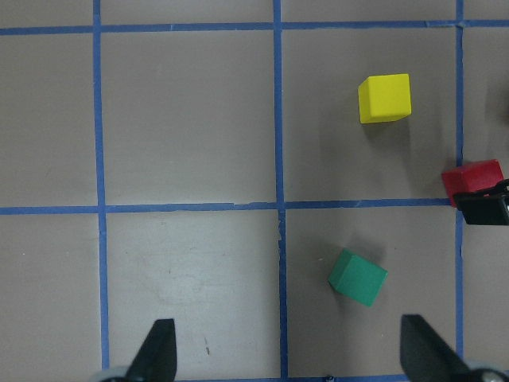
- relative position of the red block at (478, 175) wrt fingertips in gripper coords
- 25.5 cm right; 4.7 cm up; 28.9 cm forward.
